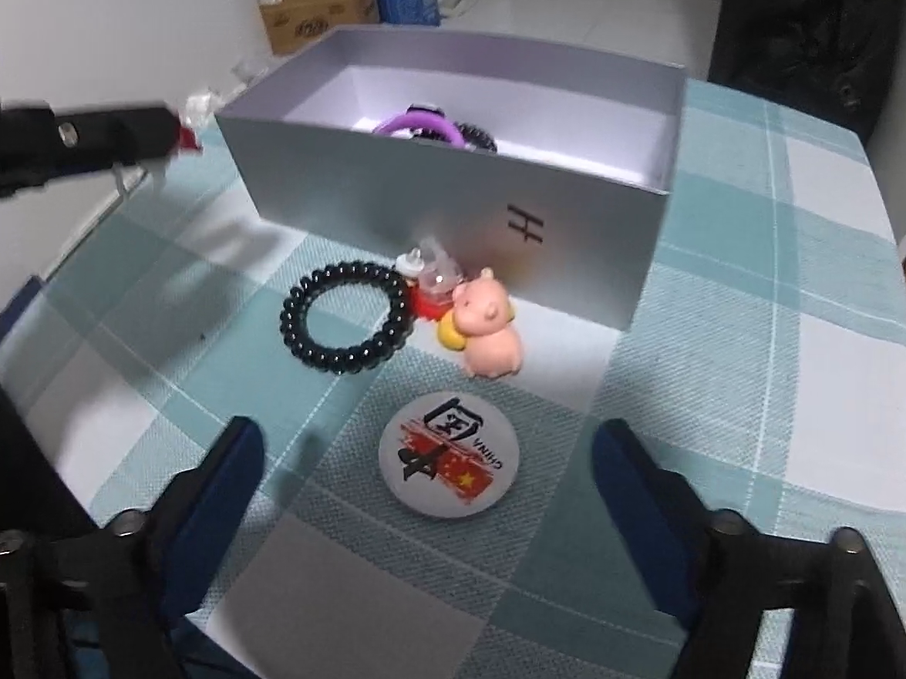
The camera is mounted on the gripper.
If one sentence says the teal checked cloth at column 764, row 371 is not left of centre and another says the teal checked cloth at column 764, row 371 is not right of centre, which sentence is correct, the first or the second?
The first
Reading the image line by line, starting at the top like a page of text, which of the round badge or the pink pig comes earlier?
The pink pig
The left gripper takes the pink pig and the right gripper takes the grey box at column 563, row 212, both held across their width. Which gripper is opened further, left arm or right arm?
Right arm
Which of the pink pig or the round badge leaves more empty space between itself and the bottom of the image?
The pink pig
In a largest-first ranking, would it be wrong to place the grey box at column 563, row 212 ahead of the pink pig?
No
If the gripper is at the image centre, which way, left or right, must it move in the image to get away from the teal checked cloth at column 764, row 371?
Left
